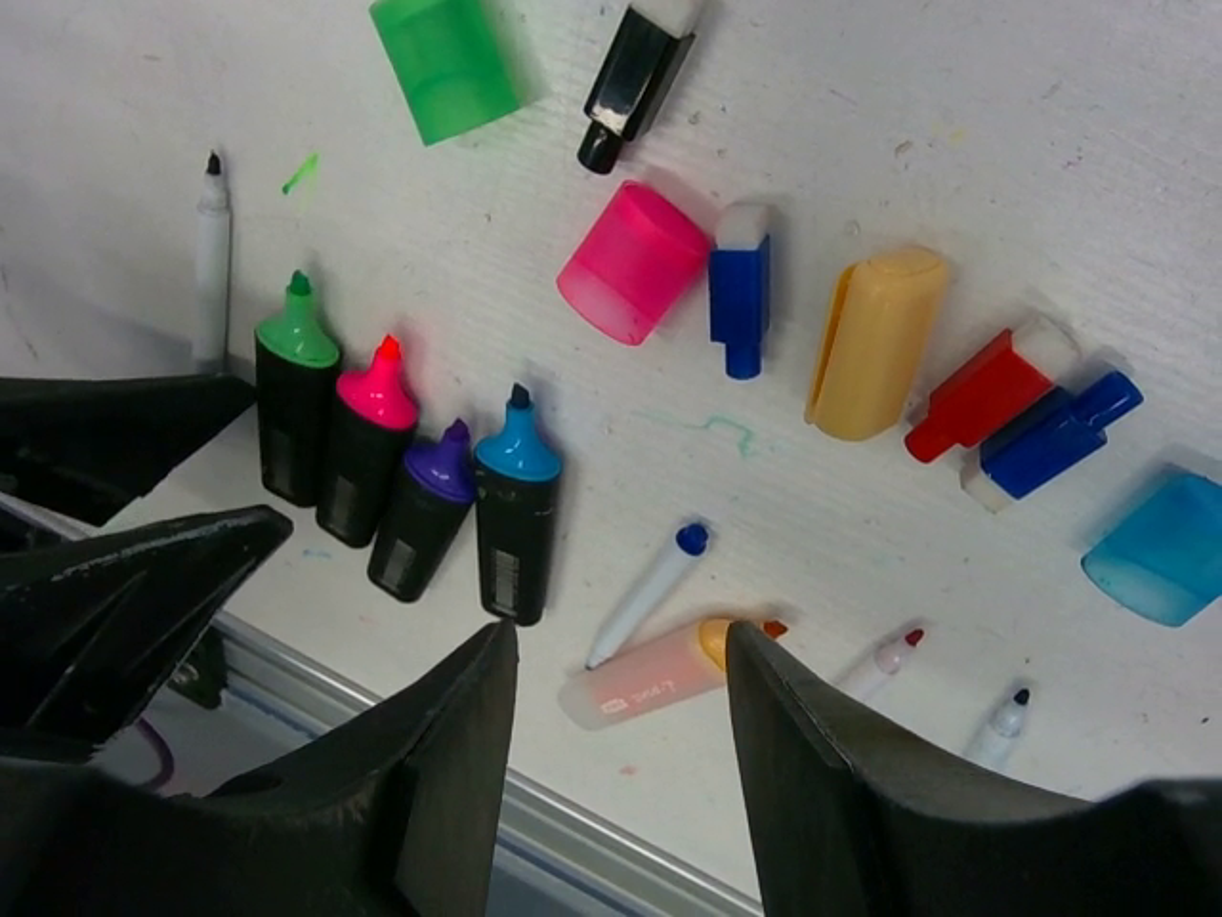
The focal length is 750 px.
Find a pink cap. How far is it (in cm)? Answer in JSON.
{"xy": [642, 256], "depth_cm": 17.0}
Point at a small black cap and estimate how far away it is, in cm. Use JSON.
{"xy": [600, 148], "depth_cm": 16.3}
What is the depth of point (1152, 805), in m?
0.034
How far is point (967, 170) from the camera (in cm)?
14.9
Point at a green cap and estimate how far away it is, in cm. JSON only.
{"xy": [440, 42], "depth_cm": 16.1}
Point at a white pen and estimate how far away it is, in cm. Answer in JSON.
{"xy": [676, 558], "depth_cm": 22.8}
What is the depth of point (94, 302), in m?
0.272
